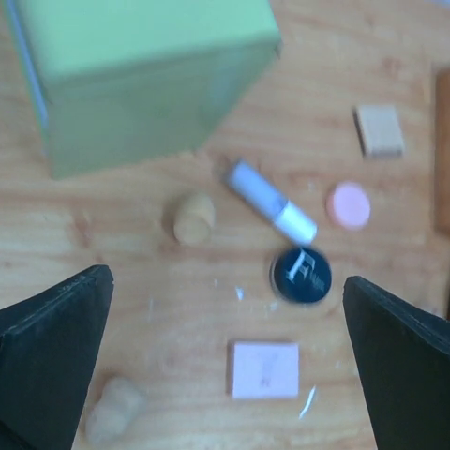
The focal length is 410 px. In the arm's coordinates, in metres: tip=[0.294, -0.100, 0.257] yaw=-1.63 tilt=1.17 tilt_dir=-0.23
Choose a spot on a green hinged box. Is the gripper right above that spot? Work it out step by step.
Green hinged box: pixel (142, 67)
Where the gripper would land: (127, 313)
Offset right in the picture ≈ -0.028 m, after correcting for the viewing angle (in raw pixels, the point is right of the landing spot)
Offset up in the picture ≈ 0.126 m
Picture right, in the arm's axes = (cos(yaw), sin(yaw)) = (cos(-1.63), sin(-1.63)) = (-0.059, -0.998)
Picture up, in the arm's axes = (-sin(yaw), cos(yaw)) = (0.998, -0.059)
Move = offset right × picture right + offset up × picture up = -0.028 × (-0.059, -0.998) + 0.126 × (0.998, -0.059) = (0.127, 0.021) m
Target = tip + move = (0.294, -0.100) + (0.127, 0.021) = (0.421, -0.079) m
Length of the move = √(0.127² + 0.021²) = 0.129 m
Lined up (within 0.02 m)? 0.129 ≥ 0.02, so no
